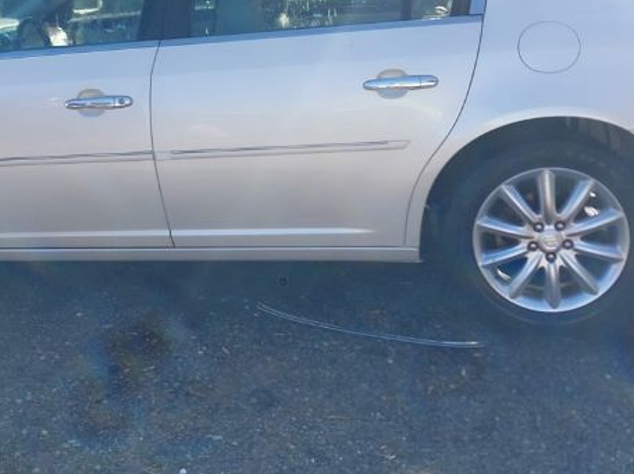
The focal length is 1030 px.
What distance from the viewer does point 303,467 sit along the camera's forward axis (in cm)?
328

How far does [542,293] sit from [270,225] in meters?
1.08

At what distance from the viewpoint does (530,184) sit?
397 centimetres

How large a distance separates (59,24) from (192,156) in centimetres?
84

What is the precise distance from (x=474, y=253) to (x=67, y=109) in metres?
1.67

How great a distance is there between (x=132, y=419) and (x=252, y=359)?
1.95ft

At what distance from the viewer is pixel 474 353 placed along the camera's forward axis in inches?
158

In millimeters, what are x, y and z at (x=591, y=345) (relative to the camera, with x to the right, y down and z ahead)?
(1044, 410, 4075)

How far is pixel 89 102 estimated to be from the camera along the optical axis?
392 cm

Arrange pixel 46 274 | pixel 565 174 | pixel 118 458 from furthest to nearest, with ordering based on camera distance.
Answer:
pixel 46 274
pixel 565 174
pixel 118 458

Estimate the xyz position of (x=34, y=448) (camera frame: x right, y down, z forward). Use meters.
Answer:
(-0.93, 0.69, 3.37)

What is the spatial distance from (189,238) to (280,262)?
68cm

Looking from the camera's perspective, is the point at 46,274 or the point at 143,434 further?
the point at 46,274

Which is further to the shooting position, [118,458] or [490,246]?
[490,246]

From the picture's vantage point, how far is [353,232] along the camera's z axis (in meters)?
4.06

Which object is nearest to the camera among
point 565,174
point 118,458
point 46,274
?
point 118,458

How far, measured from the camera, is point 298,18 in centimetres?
406

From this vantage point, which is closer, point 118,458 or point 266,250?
point 118,458

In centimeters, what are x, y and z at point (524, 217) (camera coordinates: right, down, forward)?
(78, -8, 397)

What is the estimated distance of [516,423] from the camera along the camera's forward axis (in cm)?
354

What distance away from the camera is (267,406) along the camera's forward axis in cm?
363

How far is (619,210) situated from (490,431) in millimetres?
1039

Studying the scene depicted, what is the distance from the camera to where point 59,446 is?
11.1ft
